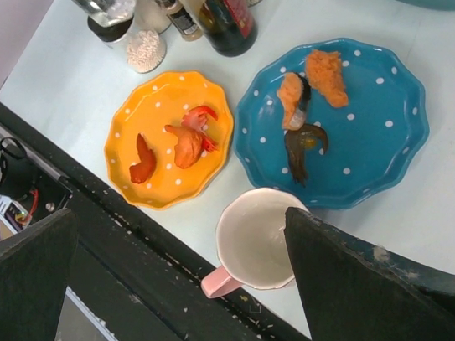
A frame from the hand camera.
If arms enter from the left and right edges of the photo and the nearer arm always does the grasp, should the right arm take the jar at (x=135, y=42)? no
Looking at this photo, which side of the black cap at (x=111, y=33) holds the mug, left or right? right
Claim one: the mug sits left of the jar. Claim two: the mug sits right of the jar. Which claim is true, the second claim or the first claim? the second claim
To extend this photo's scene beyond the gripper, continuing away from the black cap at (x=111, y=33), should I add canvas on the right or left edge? right
